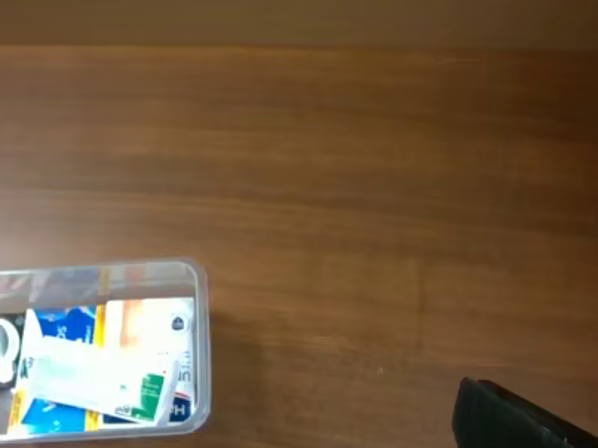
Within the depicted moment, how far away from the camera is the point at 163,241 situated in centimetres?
49.2

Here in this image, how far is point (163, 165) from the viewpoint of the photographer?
21.10 inches

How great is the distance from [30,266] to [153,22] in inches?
13.35

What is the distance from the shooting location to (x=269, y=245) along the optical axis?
49.3cm

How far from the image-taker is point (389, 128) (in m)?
0.57

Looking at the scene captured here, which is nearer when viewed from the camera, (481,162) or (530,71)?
(481,162)

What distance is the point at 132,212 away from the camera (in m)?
0.51

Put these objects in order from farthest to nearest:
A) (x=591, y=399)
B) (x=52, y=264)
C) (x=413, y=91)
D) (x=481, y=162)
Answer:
(x=413, y=91), (x=481, y=162), (x=52, y=264), (x=591, y=399)

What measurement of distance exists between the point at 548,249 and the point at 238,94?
1.232 feet

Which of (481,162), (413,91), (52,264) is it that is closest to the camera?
(52,264)

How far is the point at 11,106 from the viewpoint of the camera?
0.57m

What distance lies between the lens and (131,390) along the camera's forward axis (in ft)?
1.15

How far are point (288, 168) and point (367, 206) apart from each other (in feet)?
0.31

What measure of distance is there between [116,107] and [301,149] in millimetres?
239

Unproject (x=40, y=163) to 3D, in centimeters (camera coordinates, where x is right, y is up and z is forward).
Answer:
(-30.5, 7.1, 53.4)

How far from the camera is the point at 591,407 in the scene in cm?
43.2

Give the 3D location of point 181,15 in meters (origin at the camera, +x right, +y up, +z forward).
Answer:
(-0.147, 0.261, 0.585)

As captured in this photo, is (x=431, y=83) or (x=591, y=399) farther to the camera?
(x=431, y=83)

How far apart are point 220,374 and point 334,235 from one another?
17.8 cm

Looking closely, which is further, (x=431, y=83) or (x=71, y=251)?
(x=431, y=83)

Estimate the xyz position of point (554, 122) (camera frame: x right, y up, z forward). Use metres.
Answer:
(0.281, 0.113, 0.573)

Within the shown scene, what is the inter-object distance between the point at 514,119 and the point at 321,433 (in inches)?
15.89

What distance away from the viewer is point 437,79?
602 millimetres
